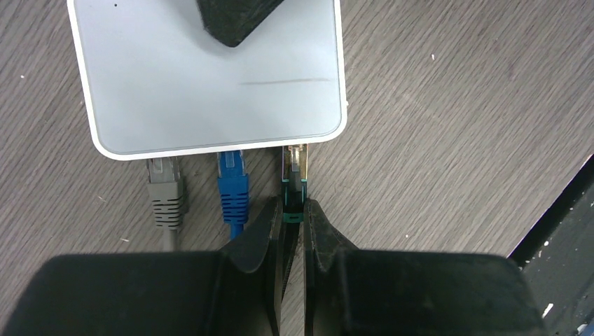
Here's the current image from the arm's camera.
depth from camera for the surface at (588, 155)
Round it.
~17 cm
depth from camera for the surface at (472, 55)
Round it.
~15 cm
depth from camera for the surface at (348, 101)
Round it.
~15 cm
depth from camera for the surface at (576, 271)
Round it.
~17 cm
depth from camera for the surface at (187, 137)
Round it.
~12 cm
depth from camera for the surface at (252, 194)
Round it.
~15 cm
